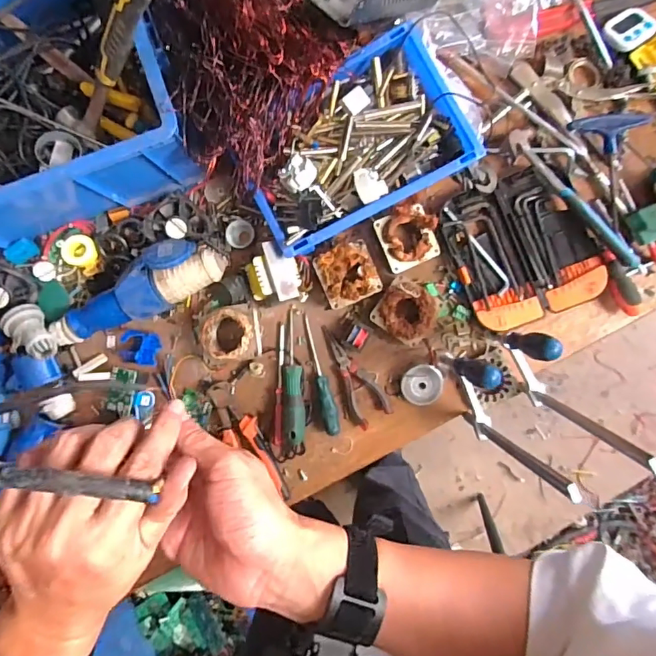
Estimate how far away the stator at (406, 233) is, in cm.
70.6
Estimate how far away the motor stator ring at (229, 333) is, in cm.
69.9
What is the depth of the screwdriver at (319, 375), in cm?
71.1
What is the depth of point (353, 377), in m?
0.706
